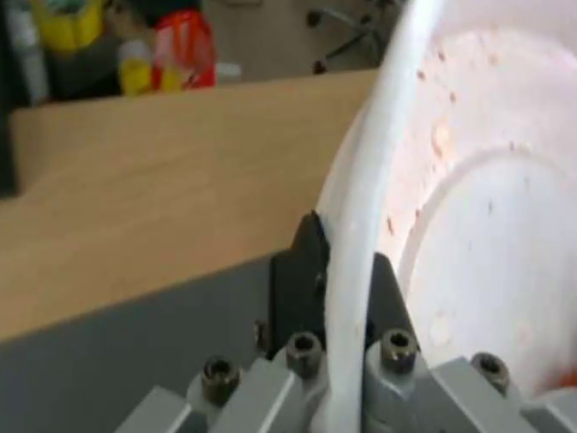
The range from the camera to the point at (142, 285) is 49.9 cm.
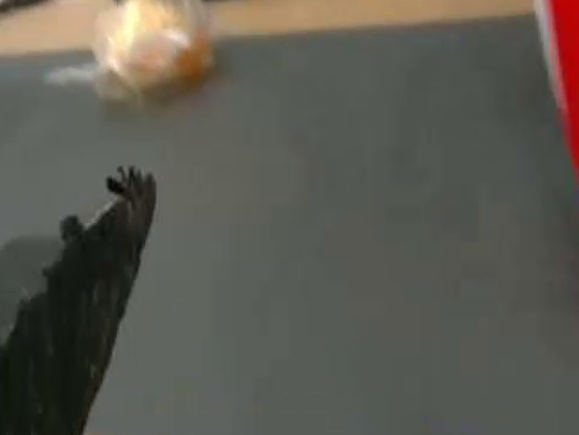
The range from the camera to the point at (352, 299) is 26.0 cm.
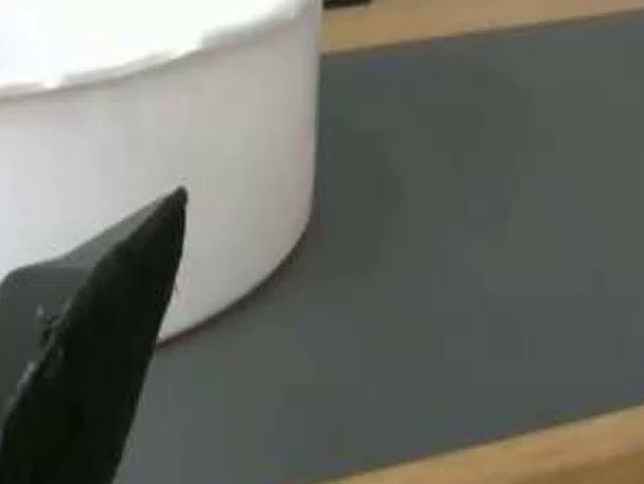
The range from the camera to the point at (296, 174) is 30.6 cm.
